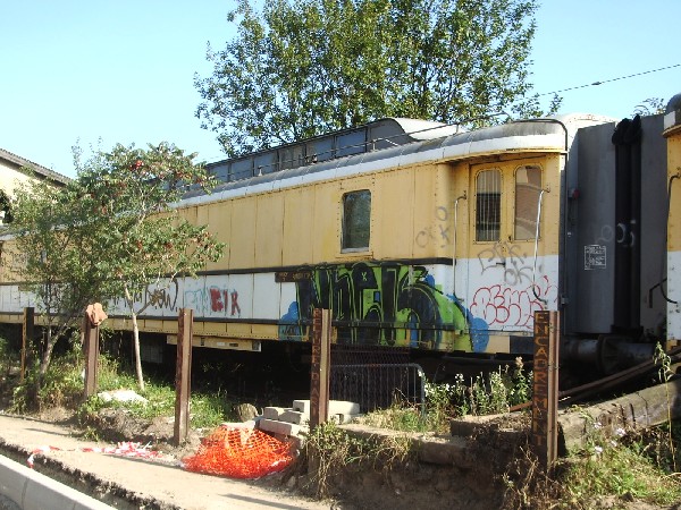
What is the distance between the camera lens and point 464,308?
8961mm

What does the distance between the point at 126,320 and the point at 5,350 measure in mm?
3898

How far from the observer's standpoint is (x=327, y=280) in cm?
1067

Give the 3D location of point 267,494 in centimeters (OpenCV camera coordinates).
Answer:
(-64, 210, 689)

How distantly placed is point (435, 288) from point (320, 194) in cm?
266

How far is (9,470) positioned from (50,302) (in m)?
6.83

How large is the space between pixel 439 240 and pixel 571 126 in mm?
1957

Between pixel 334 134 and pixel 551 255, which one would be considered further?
pixel 334 134

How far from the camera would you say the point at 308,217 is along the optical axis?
11.3 m

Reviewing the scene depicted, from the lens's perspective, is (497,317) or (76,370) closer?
(497,317)

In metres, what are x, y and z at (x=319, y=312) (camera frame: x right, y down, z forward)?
(-0.20, 0.53, 7.31)

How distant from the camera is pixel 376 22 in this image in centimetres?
2139

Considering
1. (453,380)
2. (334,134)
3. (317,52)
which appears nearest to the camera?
(453,380)

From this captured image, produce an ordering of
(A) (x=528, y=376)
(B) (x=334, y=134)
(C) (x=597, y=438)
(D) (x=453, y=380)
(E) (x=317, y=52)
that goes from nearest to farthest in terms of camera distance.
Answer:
1. (C) (x=597, y=438)
2. (A) (x=528, y=376)
3. (D) (x=453, y=380)
4. (B) (x=334, y=134)
5. (E) (x=317, y=52)

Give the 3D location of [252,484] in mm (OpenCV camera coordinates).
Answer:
(-825, 2156, 7383)

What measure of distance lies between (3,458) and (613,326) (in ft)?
21.0

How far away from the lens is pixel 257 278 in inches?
478

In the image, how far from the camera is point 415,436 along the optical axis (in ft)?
20.7

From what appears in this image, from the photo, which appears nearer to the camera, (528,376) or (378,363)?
(528,376)

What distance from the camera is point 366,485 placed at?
645 cm

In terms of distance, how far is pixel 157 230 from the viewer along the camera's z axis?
12.0 metres

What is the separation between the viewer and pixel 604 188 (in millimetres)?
8609

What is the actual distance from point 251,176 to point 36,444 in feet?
19.8
